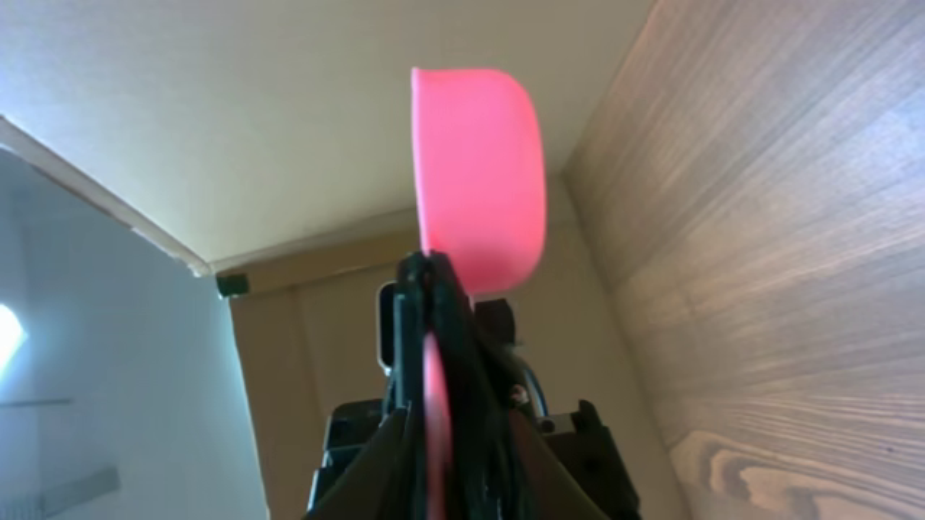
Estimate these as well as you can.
Centering the tool tip on the pink scoop at (480, 181) calls for a sideways translation of 0.6cm right.
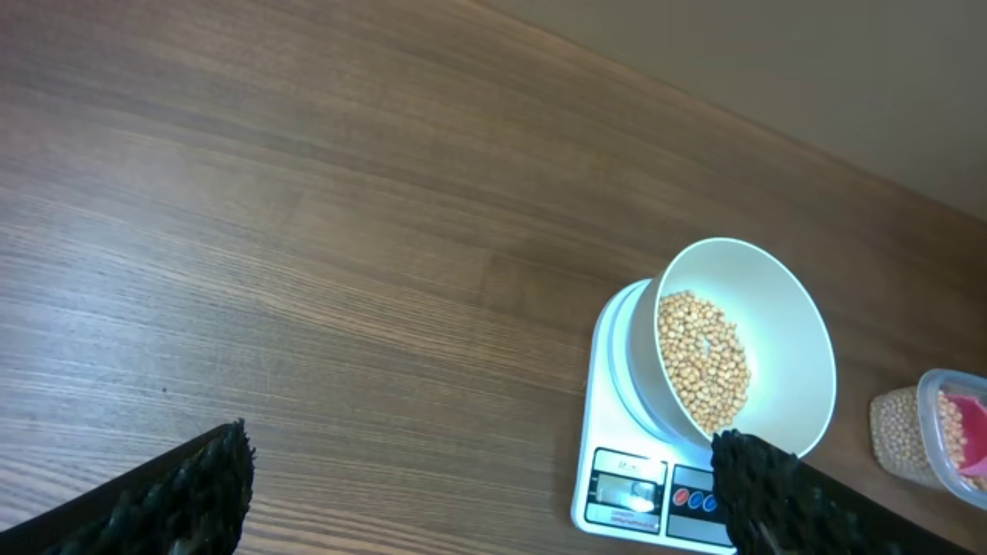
Centering the tool tip on the bowl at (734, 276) calls for a sideways translation of 20.0cm right.
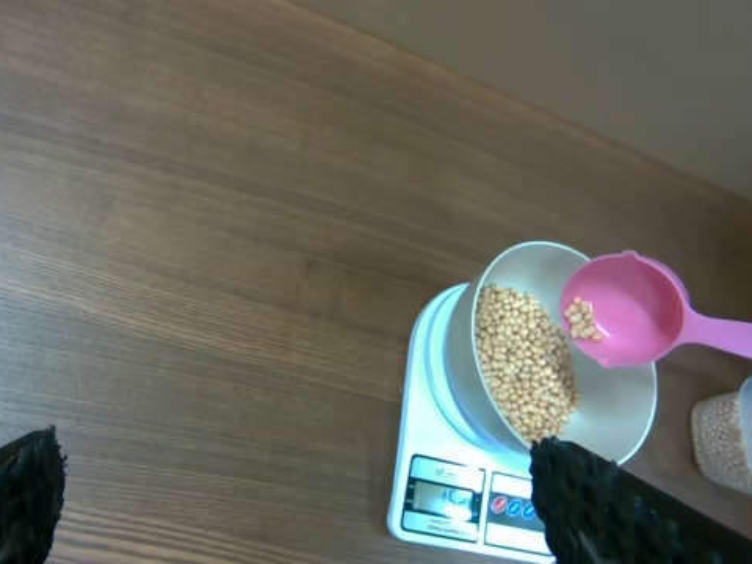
Centering the tool tip on the white bowl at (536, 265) calls for a sideways translation of 18.3cm right.
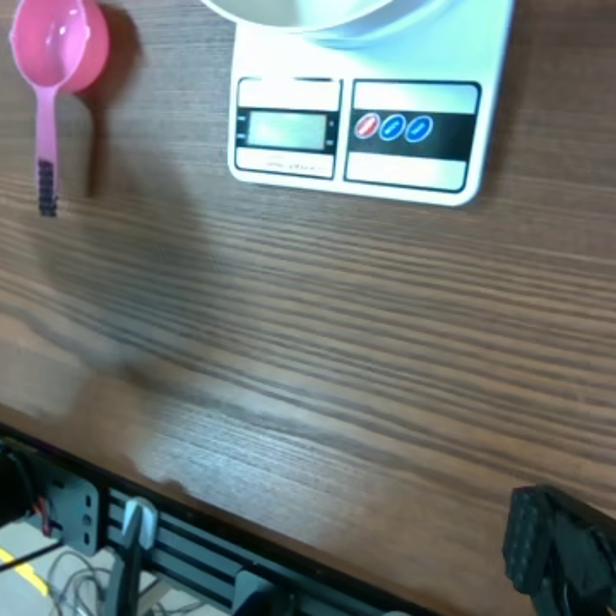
Centering the tool tip on the pink scoop calls for a sideways translation of 15.0cm left.
